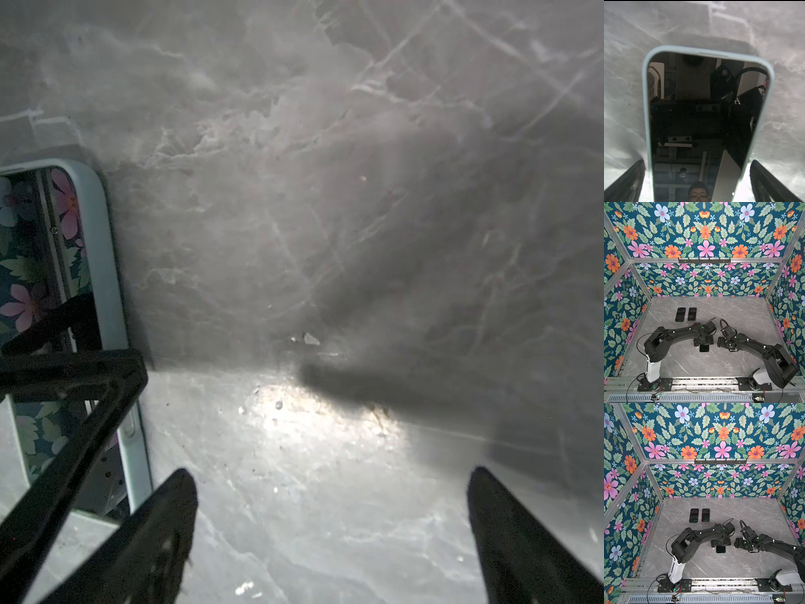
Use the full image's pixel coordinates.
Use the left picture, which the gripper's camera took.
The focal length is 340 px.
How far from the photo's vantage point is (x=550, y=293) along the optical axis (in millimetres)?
88

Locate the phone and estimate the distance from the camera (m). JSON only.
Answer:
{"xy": [32, 251], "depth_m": 0.159}

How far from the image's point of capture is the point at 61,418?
17.2cm

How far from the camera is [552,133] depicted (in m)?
0.08

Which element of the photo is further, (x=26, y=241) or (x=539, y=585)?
(x=26, y=241)

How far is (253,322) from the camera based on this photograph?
0.13 m

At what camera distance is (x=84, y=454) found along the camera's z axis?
112mm

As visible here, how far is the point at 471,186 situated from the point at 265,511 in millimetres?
136

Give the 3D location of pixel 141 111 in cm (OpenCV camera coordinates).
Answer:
(-6.0, -6.7, 13.0)

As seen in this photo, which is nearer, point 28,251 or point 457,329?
point 457,329

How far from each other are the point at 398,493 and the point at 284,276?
3.18 inches

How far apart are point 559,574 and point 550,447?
1.74 inches

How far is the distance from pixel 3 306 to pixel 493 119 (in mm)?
207

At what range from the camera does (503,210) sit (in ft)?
0.29

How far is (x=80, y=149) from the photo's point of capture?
0.474 ft

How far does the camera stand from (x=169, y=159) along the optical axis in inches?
5.06

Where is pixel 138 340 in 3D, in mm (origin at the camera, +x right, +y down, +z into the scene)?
(-70, 15, 151)

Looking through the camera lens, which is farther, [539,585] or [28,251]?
[28,251]
